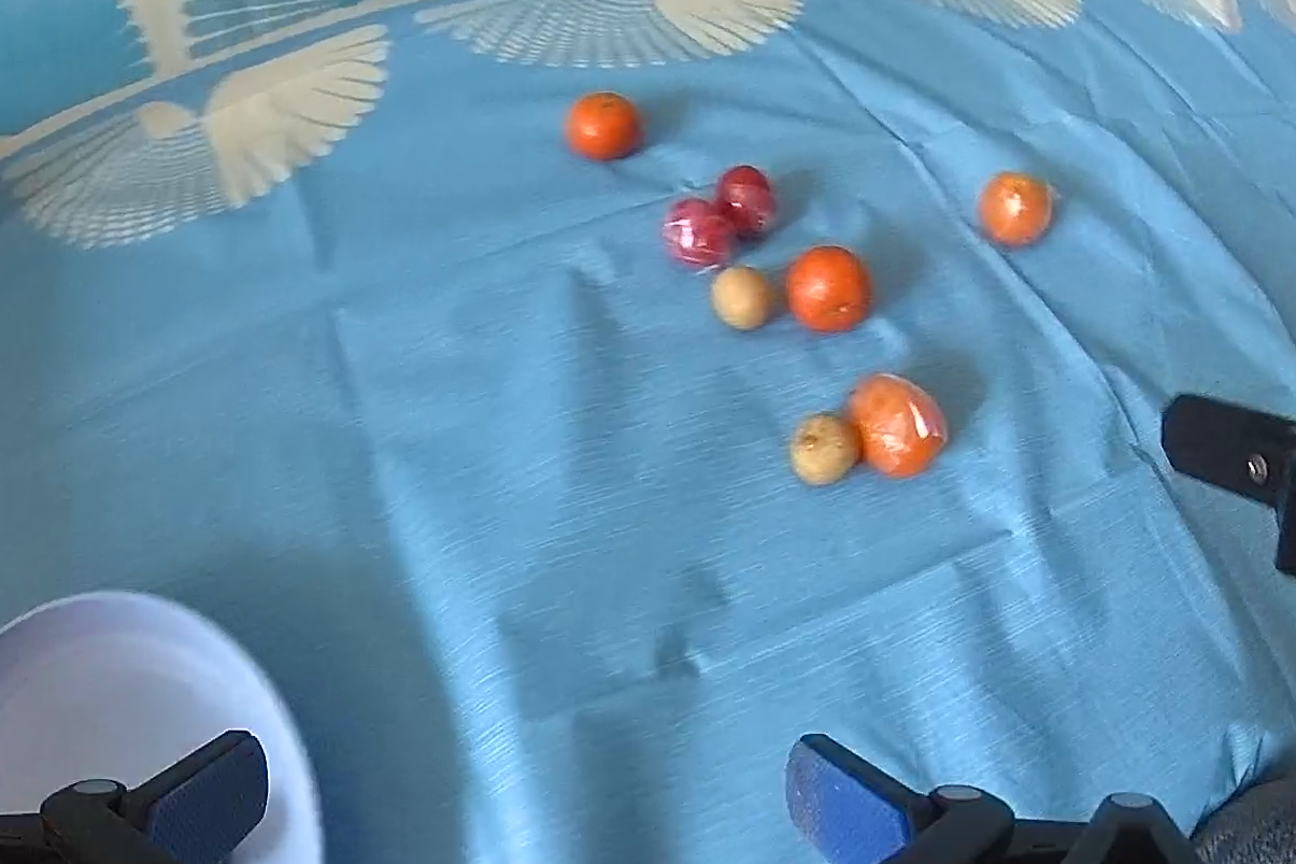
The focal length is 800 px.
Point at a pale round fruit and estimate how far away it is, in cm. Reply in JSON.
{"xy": [826, 442], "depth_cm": 27.6}
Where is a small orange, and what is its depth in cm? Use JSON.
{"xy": [606, 126], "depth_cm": 35.8}
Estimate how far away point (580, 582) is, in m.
0.28
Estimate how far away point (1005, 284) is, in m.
0.32
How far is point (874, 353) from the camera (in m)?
0.31
